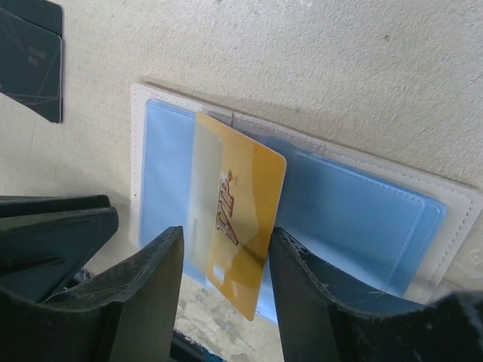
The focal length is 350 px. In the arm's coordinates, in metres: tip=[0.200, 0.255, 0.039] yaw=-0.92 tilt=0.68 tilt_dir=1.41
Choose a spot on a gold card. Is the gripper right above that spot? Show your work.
Gold card: pixel (238, 168)
Spot straight below the gripper: (234, 228)
Offset right in the picture ≈ 0.001 m
Offset up in the picture ≈ 0.028 m
Picture right, in the arm's axes = (cos(yaw), sin(yaw)) = (cos(-0.92), sin(-0.92)) = (0.606, -0.796)
Picture up, in the arm's axes = (-sin(yaw), cos(yaw)) = (0.796, 0.606)
Move = offset right × picture right + offset up × picture up = 0.001 × (0.606, -0.796) + 0.028 × (0.796, 0.606) = (0.023, 0.016) m
Goal = tip + move = (0.200, 0.255) + (0.023, 0.016) = (0.223, 0.271) m
Distance to move = √(0.023² + 0.016²) = 0.028 m
Lined up (within 0.02 m)? 0.028 ≥ 0.02, so no
